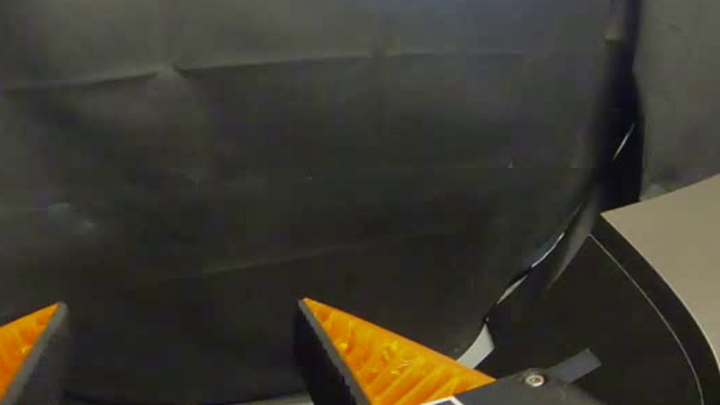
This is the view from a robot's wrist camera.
Question: how far away is the black cloth wall at (153,141) from pixel (24,178)
Answer: roughly 19.1 cm

Question: Give me the range from the camera to pixel (80,241).
Answer: roughly 56.6 cm

Question: Are the camera and the black cloth wall at (153,141) separated by more than 24 cm?
Answer: yes

Question: how far away is pixel (8,276) from the camera in this shot
Answer: roughly 50.9 cm

